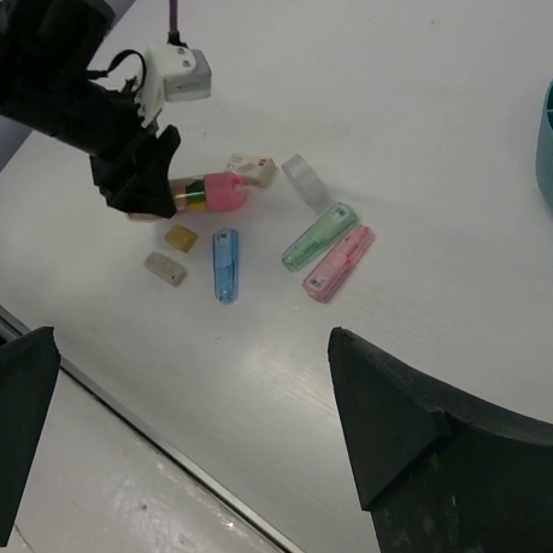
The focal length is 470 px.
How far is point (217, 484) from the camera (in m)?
0.406
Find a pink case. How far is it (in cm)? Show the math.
Position in the image: (322, 283)
Edge pixels: (311, 297), (367, 226)
Apparent size = √((367 − 311)² + (297 − 226)²) = 90 px
Actual size ≈ 8.7 cm
Depth = focal length × actual size ÷ apparent size = 470 × 8.7 ÷ 90 = 45.4 cm
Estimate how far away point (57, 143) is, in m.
0.764
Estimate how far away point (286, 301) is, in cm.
45.6
